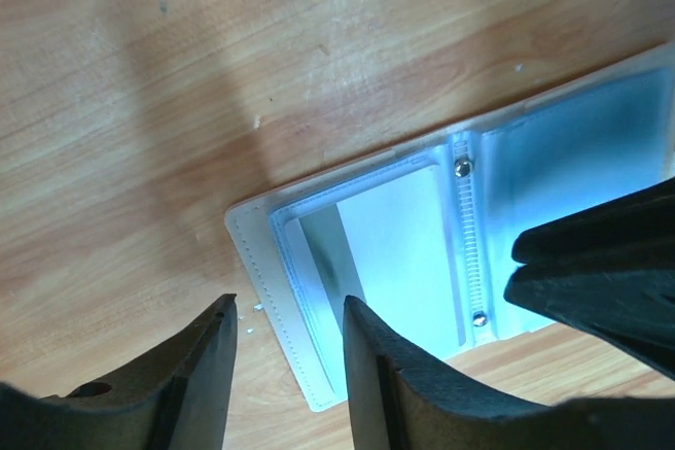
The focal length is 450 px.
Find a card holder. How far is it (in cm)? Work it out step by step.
Pixel: (392, 232)
Opposite edges: (268, 311), (665, 163)
Size in the image = √((665 − 268)² + (311 − 163)²) = 424 px
Real size ≈ 15.9 cm
Distance from the camera = focal length × real size / size in the image = 450 × 15.9 / 424 = 16.9 cm
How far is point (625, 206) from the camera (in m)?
0.120
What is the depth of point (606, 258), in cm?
11.5
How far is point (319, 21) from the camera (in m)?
0.121
